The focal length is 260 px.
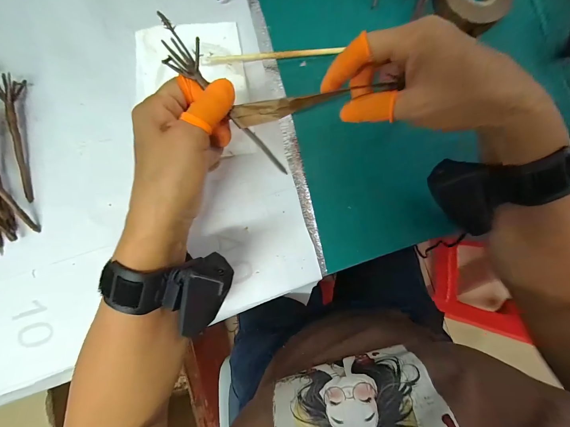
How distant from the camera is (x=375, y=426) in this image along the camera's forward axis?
0.179m

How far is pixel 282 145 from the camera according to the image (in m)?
0.271

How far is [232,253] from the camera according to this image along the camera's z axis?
0.262 meters

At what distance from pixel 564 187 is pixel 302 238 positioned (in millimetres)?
202

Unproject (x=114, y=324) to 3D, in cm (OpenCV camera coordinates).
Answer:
(-13.1, 8.5, 19.9)

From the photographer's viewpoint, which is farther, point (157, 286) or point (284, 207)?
point (284, 207)

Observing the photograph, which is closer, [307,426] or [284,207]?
[307,426]

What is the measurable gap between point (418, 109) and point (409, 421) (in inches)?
8.58

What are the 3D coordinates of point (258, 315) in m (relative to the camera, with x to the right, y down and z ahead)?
(-0.043, 0.166, 0.420)

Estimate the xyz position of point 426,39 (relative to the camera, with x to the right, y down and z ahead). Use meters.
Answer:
(0.088, -0.108, 0.162)

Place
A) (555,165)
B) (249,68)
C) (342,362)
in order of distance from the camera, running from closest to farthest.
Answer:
1. (555,165)
2. (342,362)
3. (249,68)

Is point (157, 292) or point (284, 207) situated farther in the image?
point (284, 207)

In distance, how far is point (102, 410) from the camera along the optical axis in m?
0.198

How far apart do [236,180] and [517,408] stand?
0.270m

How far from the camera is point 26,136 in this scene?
256mm

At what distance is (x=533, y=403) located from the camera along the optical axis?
0.161 m

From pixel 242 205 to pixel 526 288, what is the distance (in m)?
0.282

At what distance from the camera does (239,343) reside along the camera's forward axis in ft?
1.385

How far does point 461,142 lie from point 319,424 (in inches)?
10.02

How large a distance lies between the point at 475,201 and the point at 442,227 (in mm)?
46

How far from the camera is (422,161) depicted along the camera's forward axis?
255 mm

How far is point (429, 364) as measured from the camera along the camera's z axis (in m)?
0.209

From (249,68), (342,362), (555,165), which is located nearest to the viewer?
(555,165)
